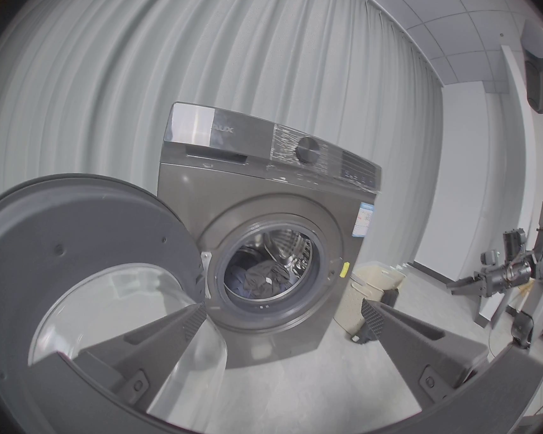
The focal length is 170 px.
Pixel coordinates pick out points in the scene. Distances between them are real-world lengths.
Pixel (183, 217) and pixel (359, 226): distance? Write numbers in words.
forty-nine centimetres
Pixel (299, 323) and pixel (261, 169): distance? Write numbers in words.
fifty-two centimetres
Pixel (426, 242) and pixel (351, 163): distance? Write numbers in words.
two hundred forty-three centimetres
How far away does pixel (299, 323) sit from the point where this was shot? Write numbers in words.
fifty-two centimetres
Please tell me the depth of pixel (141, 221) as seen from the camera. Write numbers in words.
fifteen centimetres
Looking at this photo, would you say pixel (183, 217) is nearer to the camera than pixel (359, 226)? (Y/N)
Y
